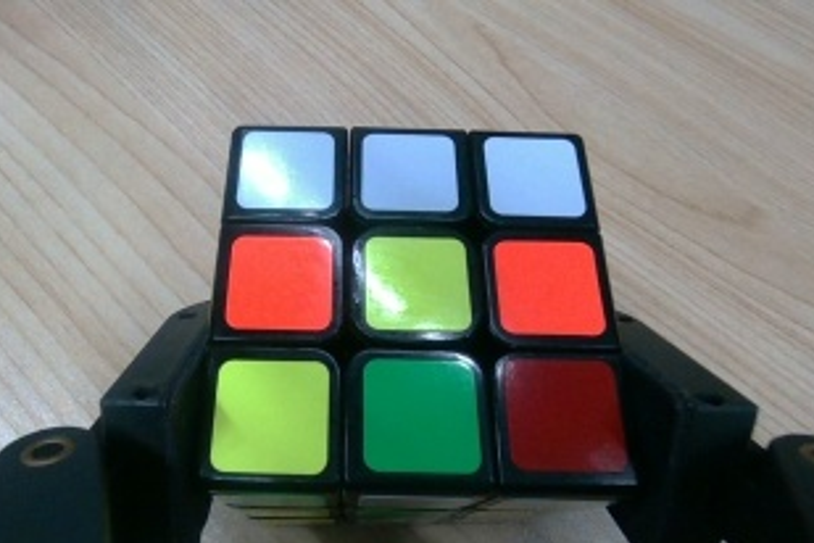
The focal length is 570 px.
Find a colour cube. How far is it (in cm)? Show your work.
Pixel: (414, 404)
Edges: (212, 325), (615, 325)
Span in the image = 615 − 212 = 403 px
Real span ≈ 5.6 cm
Depth = focal length × real span ÷ span in the image = 570 × 5.6 ÷ 403 = 7.9 cm
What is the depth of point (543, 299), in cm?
8.1
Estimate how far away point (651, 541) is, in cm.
7.2
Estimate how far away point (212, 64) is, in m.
0.172
